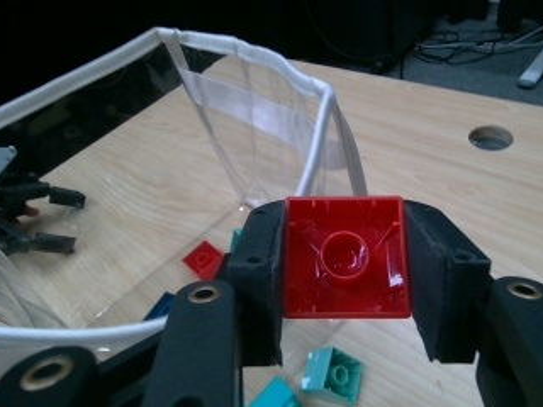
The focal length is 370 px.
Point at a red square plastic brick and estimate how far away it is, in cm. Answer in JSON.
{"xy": [345, 256], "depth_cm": 10.2}
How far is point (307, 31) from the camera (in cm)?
178.3
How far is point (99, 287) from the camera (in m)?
0.39
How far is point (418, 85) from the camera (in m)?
0.55
